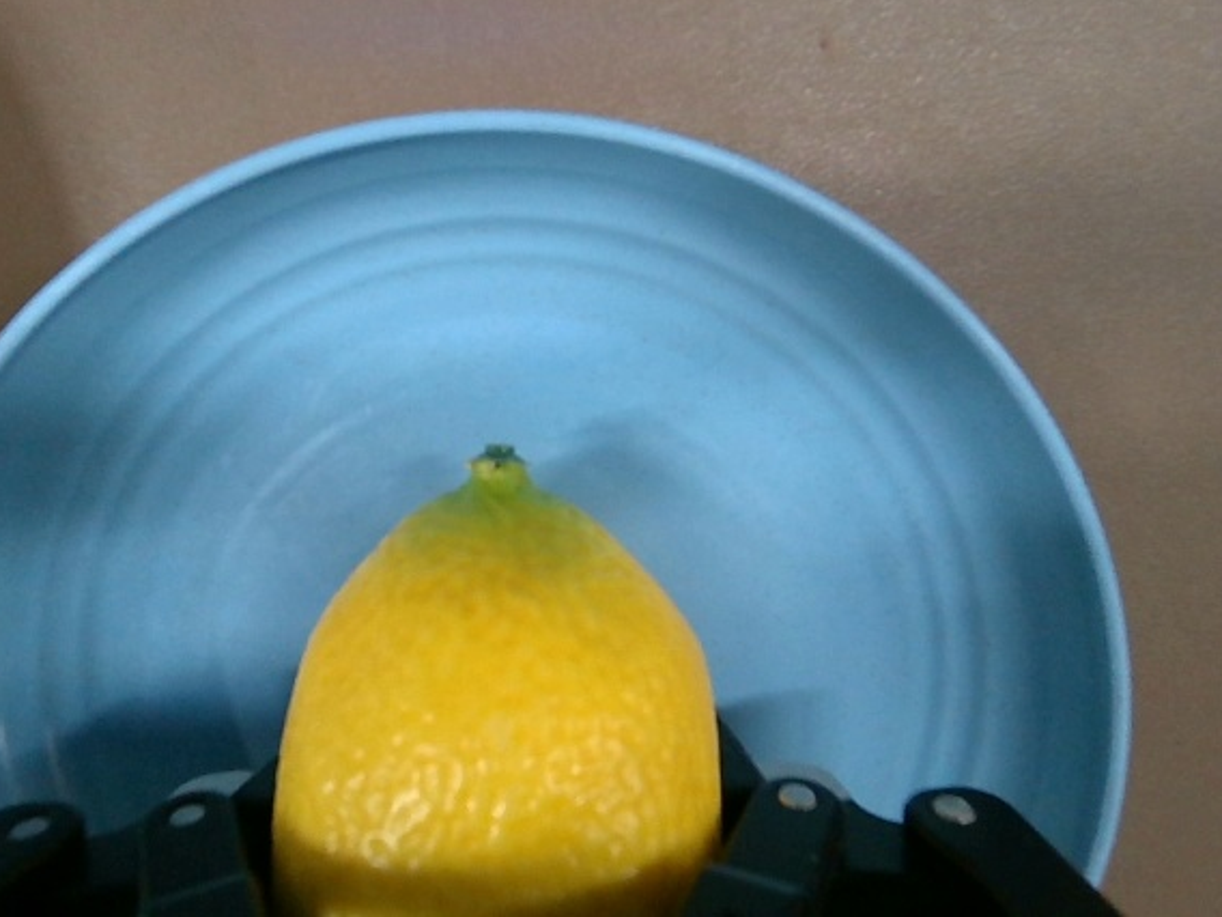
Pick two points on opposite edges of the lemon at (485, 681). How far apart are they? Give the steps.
Real size ≈ 5.6 cm
Edge pixels: (295, 681), (708, 681)
Size in pixels = 708 - 295 = 413 px
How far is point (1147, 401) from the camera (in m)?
0.15
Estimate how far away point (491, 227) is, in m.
0.12
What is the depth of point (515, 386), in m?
0.13
